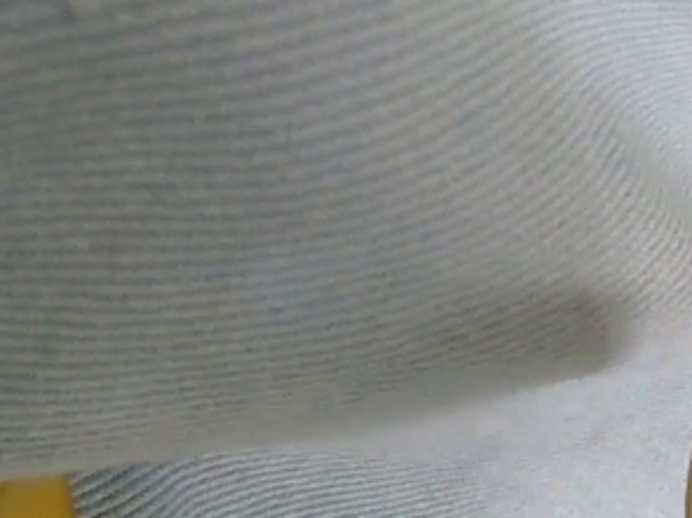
Pixel 669,22 closer than pixel 153,352? Format: JSON
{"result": false}

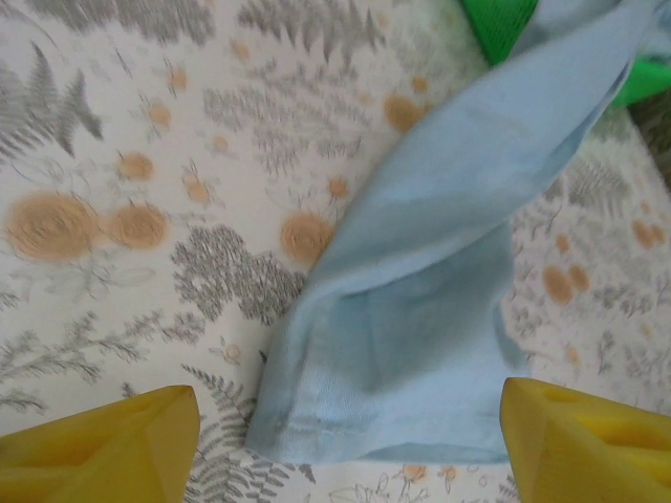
Pixel 507,411 closer than pixel 281,97? Format: JSON
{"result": true}

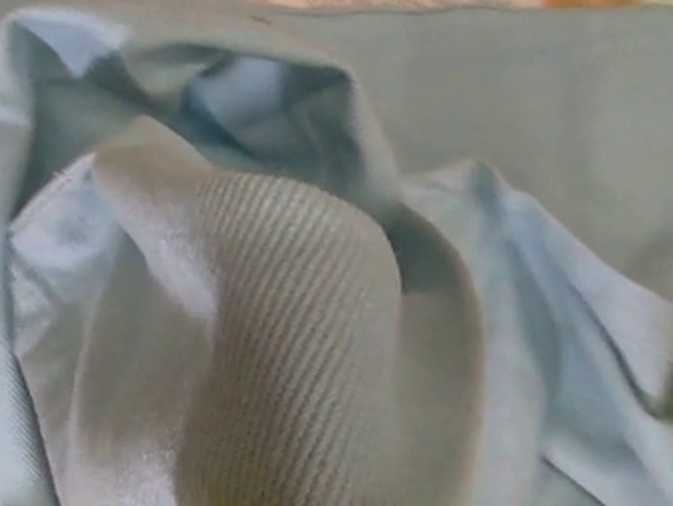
Pixel 642,68 closer than pixel 352,58? Format: JSON
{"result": false}

